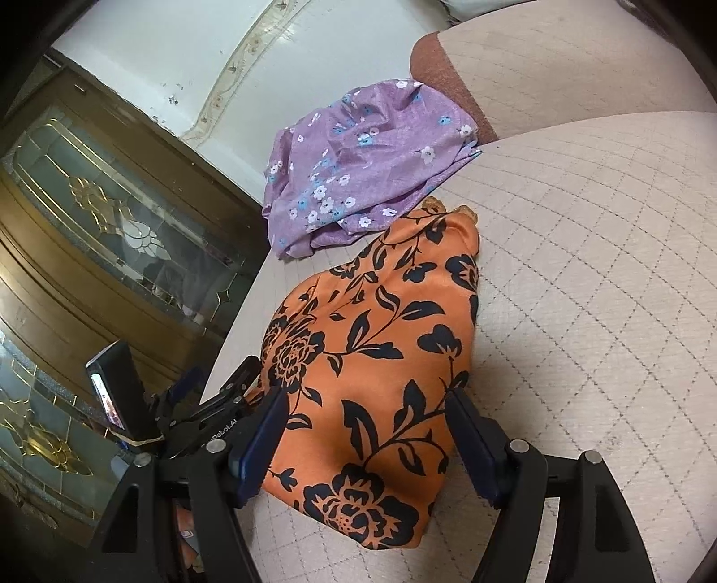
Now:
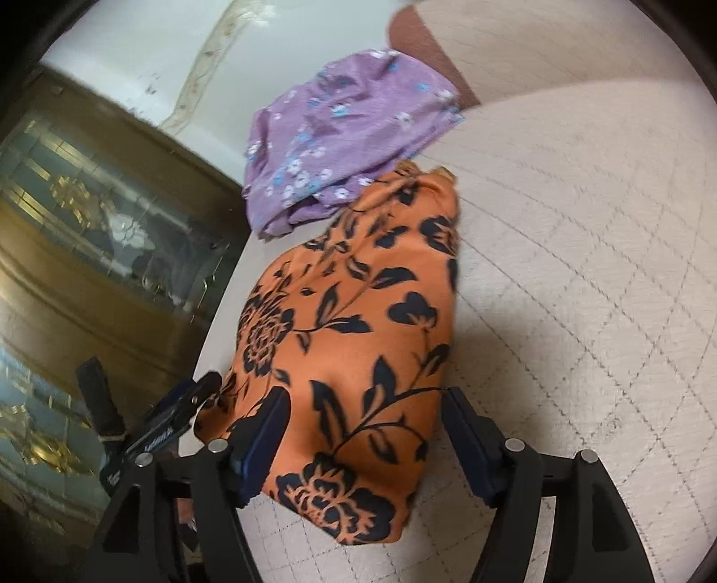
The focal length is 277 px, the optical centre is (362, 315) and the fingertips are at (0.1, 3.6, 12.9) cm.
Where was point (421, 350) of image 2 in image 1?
[447, 376]
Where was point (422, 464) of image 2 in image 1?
[443, 477]
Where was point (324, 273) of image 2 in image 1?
[352, 300]
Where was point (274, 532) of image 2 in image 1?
[290, 543]
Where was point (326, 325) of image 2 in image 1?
[357, 350]
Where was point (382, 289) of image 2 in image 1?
[412, 320]
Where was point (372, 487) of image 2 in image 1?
[399, 495]
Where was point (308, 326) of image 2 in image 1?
[339, 350]
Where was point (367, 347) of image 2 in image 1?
[398, 372]
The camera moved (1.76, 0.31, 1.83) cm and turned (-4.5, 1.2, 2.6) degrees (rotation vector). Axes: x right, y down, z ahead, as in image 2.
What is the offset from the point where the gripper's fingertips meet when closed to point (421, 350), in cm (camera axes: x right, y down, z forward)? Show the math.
In image 1: (447, 376)
Lens distortion: too large to triangulate
Depth: about 14.7 cm
Right of the camera = (x - centre x) * depth / focal length = (421 - 362) * 14.7 / 277 = 3.1 cm
Down from the camera = (y - centre y) * depth / focal length = (350 - 315) * 14.7 / 277 = 1.9 cm
Offset = (right, down, depth) - fingertips = (3.1, 1.9, 14.7) - (0.1, 3.6, 12.9) = (3.0, -1.7, 1.8) cm
Would the fingertips close on that exact spot? no
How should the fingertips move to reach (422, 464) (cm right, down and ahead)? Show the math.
In image 1: (443, 477)
Lens distortion: too large to triangulate
Depth: about 13.0 cm
Right of the camera: about 3.2 cm
Down from the camera: about 8.0 cm
Offset = (right, down, depth) - fingertips = (3.2, 8.0, 13.0) - (0.1, 3.6, 12.9) = (3.1, 4.4, 0.1) cm
Would the fingertips close on that exact spot? no
